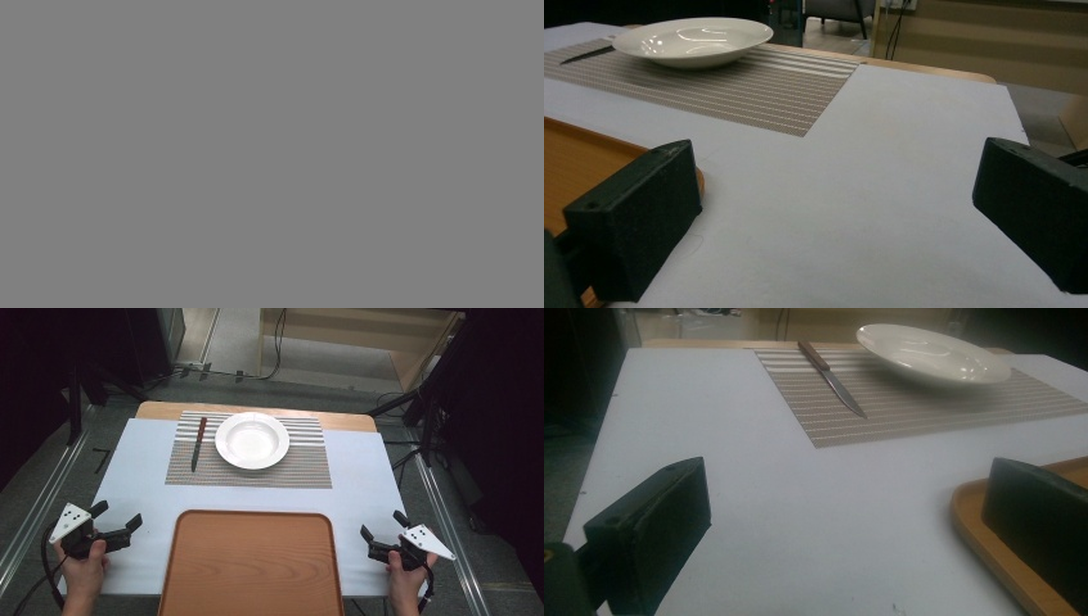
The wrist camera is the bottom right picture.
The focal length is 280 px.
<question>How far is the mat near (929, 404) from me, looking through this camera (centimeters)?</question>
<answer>I'd estimate 32.8 cm.</answer>
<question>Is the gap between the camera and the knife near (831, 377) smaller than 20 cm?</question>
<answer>no</answer>
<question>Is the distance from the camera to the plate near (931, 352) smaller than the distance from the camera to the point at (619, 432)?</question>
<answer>no</answer>
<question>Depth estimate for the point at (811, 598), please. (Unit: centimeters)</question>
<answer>Depth: 13.8 cm.</answer>
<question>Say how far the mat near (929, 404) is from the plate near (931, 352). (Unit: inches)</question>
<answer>I get 6.7 in.</answer>
